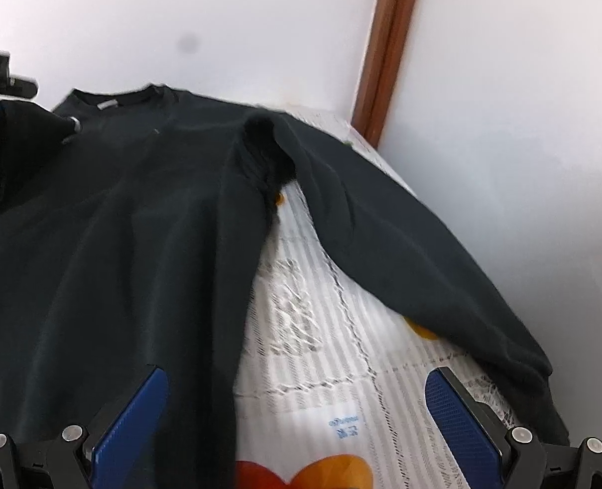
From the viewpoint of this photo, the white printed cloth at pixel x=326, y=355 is 16.6 centimetres away.
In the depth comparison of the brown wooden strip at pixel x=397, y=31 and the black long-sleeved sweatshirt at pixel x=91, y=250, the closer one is the black long-sleeved sweatshirt.
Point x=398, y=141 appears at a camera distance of 51.4 centimetres.
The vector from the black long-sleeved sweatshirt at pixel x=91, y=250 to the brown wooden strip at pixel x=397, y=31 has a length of 54.6 centimetres.
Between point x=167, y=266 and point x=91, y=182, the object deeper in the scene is point x=91, y=182.
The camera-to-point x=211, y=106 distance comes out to 43.5 centimetres.
